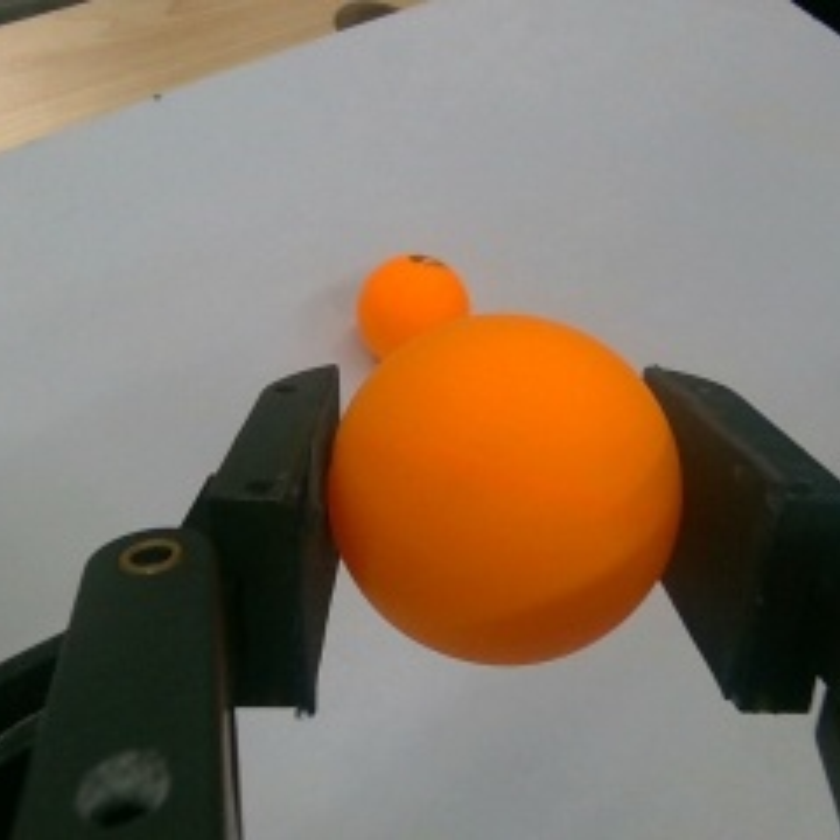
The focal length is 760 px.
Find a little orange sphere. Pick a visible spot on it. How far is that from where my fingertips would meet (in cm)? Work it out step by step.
Where the fingertips would meet: pixel (480, 433), depth ≈ 11.2 cm
Little orange sphere: pixel (411, 302), depth ≈ 25.5 cm
Ahead = object depth − fingertip depth = 25.5 − 11.2 = 14.3 cm
Right of the fingertips ≈ -1.1 cm
Down from the fingertips ≈ -4.1 cm
Straight-line distance = √(ahead² + right² + down²) = √(14.3² + (-1.1)² + (-4.1)²) = 14.9 cm
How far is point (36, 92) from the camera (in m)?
0.347
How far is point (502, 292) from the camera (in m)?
0.312
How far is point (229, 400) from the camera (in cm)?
26.2
